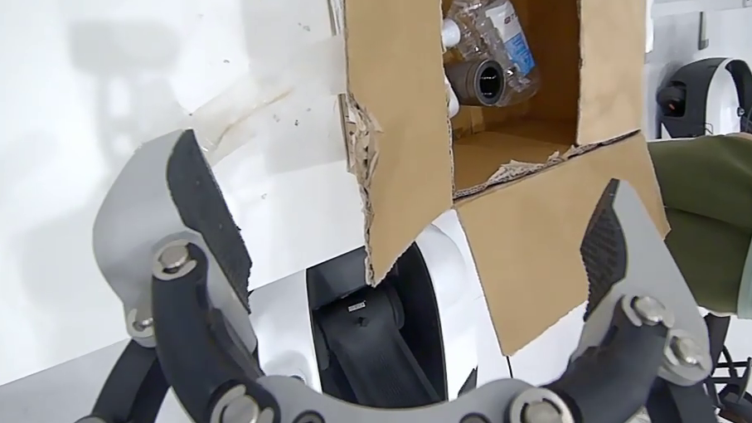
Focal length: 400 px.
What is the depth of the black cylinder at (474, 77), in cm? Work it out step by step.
Actual size ≈ 4.9 cm
Edge pixels: (473, 60), (478, 105)
Size in the image = √((478 - 473)² + (105 - 60)²) = 45 px
Depth = focal length · actual size / size in the image = 400 · 4.9 / 45 = 43.6 cm
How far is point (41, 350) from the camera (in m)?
0.289
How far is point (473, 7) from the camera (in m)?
0.436
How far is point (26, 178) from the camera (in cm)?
27.4
